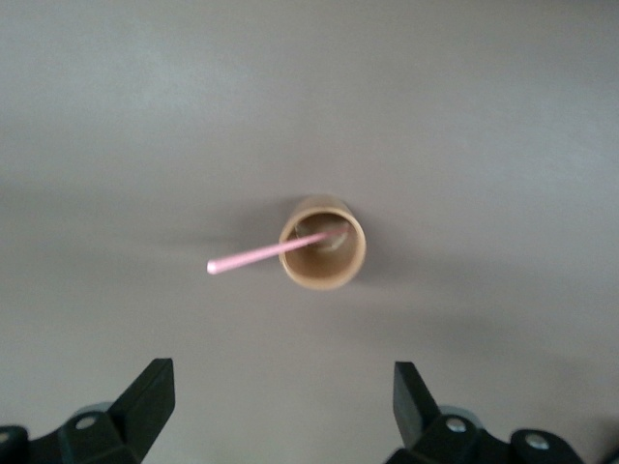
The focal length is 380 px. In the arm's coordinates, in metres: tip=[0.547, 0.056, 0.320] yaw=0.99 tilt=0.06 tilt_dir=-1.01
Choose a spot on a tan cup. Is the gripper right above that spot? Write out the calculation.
Tan cup: pixel (321, 266)
Spot straight below the gripper: (307, 237)
Gap right in the picture ≈ 0.018 m
Gap up in the picture ≈ -0.020 m
Picture right, in the arm's axes = (cos(yaw), sin(yaw)) = (cos(0.99), sin(0.99)) = (0.549, 0.836)
Picture up, in the arm's axes = (-sin(yaw), cos(yaw)) = (-0.836, 0.549)
Move = gap right · picture right + gap up · picture up = 0.018 · (0.549, 0.836) + (-0.020) · (-0.836, 0.549) = (0.027, 0.004) m
New position = tip + move = (0.547, 0.056) + (0.027, 0.004) = (0.574, 0.060) m
Distance to move = √(0.027² + 0.004²) = 0.027 m
Lined up (within 0.02 m)? 0.027 ≥ 0.02, so no
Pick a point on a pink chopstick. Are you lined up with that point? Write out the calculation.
Pink chopstick: pixel (233, 261)
Spot straight below the gripper: (307, 237)
Gap right in the picture ≈ -0.051 m
Gap up in the picture ≈ 0.018 m (measured in the arm's xy plane; from this camera angle, the point appears below the landing spot)
Picture right, in the arm's axes = (cos(yaw), sin(yaw)) = (cos(0.99), sin(0.99)) = (0.549, 0.836)
Picture up, in the arm's axes = (-sin(yaw), cos(yaw)) = (-0.836, 0.549)
Move = gap right · picture right + gap up · picture up = -0.051 · (0.549, 0.836) + 0.018 · (-0.836, 0.549) = (-0.043, -0.033) m
New position = tip + move = (0.547, 0.056) + (-0.043, -0.033) = (0.504, 0.023) m
Distance to move = √((-0.043)² + (-0.033)²) = 0.054 m
Lined up (within 0.02 m)? 0.054 ≥ 0.02, so no
